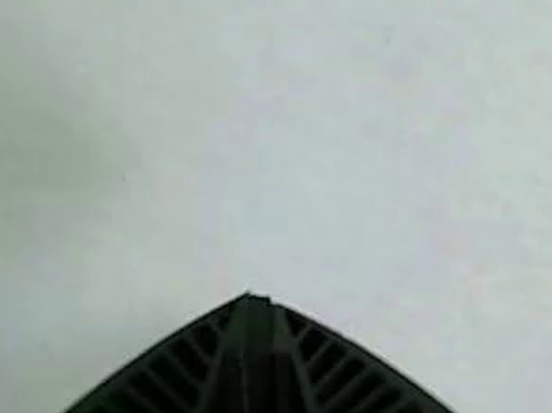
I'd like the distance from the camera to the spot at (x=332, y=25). I'd say 15.1 cm.
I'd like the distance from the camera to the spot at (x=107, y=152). I'd say 16.3 cm.
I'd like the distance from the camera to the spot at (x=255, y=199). I'd say 16.5 cm.
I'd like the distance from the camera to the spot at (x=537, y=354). I'd say 17.6 cm.
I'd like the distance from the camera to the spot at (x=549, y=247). I'd say 16.6 cm.
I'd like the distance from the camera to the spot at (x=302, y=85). I'd say 15.6 cm.
